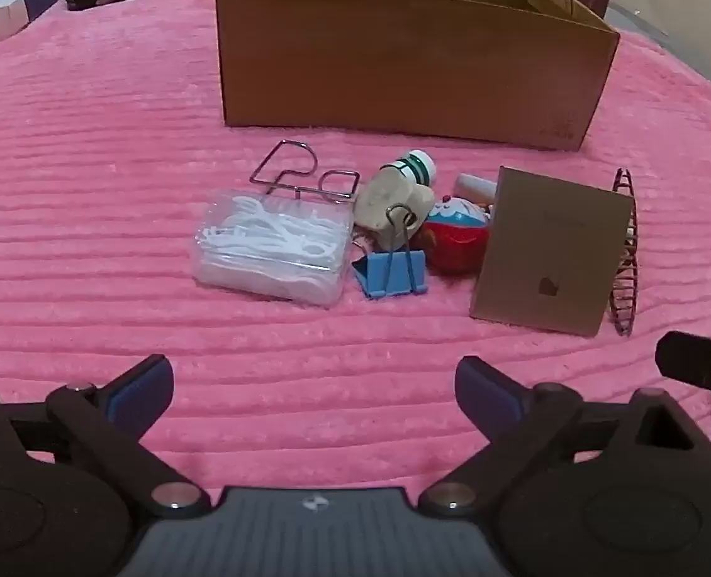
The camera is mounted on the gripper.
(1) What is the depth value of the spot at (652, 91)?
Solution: about 61.1cm
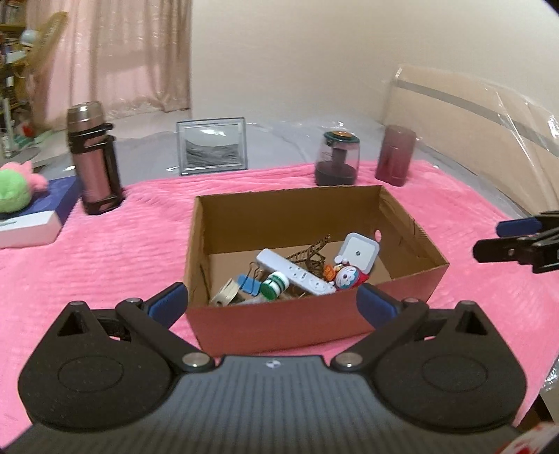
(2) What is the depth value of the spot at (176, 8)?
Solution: about 128.2cm
